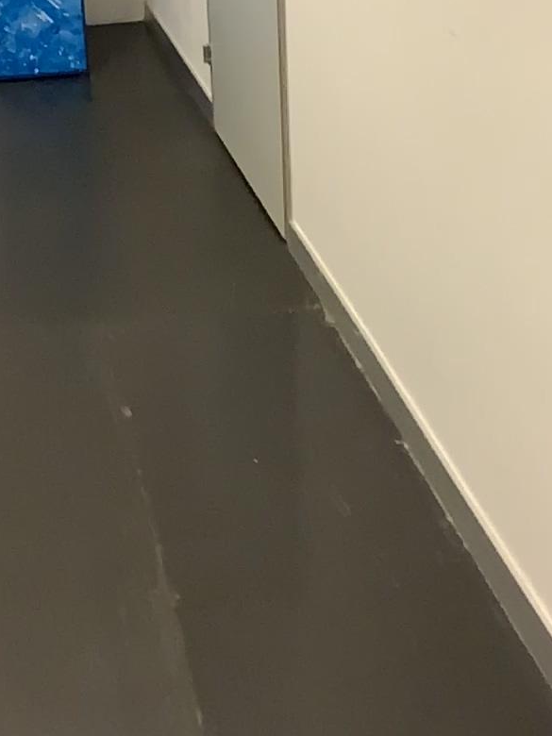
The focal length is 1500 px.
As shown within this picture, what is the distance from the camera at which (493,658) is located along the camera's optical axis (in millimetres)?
2302

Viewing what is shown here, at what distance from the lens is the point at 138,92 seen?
4.85 m

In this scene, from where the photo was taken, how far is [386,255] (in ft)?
9.28

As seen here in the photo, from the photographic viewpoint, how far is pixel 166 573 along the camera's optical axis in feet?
8.31

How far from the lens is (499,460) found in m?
2.37

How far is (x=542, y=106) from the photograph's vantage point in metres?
1.96

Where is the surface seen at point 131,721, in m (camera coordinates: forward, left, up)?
(2.22, 0.20, -0.49)

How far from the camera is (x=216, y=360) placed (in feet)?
10.5

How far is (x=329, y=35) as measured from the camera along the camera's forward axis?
9.80ft

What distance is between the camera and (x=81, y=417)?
9.81ft
